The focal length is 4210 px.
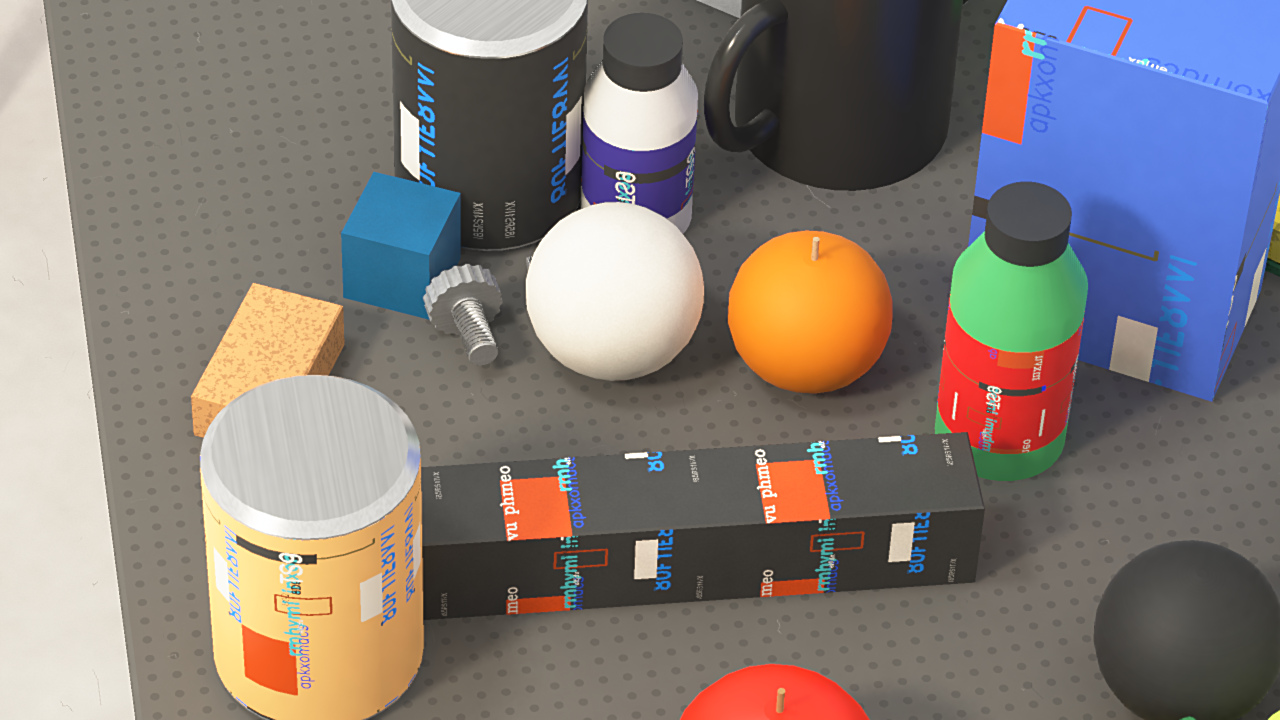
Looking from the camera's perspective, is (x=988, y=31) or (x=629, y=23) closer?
(x=629, y=23)

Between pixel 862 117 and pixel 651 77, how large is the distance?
99 mm

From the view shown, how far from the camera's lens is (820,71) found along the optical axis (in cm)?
161.8

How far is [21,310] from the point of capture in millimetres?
2677

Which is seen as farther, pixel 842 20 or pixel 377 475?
pixel 842 20

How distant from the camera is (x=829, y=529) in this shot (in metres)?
1.493

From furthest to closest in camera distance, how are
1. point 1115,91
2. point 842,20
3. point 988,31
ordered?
point 988,31
point 842,20
point 1115,91

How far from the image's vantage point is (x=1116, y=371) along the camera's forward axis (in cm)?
159.7

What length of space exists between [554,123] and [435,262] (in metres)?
0.069

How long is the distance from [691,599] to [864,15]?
0.790 feet

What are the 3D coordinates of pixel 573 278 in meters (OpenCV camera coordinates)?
(-0.024, -0.030, 1.544)

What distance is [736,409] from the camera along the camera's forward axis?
158.0cm

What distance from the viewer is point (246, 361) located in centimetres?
155.9

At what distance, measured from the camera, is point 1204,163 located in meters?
1.507

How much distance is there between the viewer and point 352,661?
1442mm

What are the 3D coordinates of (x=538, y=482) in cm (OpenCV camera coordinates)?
(-3.6, 4.4, 149.6)

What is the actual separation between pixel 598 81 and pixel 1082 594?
269 mm
